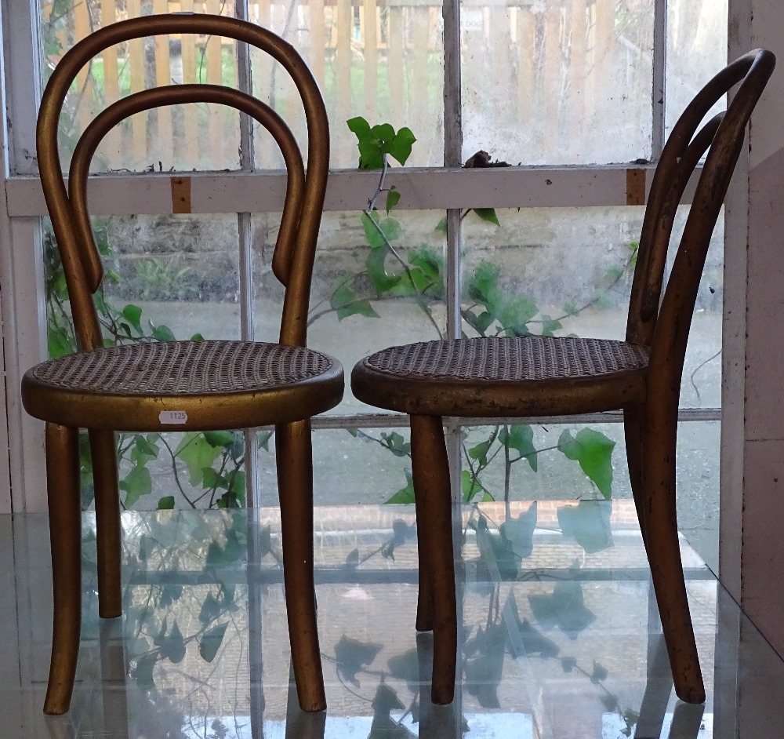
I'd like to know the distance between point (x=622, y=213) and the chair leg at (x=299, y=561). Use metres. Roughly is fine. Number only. 0.8
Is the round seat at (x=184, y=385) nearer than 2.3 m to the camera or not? Yes
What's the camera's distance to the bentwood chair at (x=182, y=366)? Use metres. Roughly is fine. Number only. 1.5
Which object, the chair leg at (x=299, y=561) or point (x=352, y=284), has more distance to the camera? point (x=352, y=284)
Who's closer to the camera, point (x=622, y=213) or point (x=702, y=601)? point (x=702, y=601)
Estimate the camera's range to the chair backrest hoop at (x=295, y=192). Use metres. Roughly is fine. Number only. 1.7
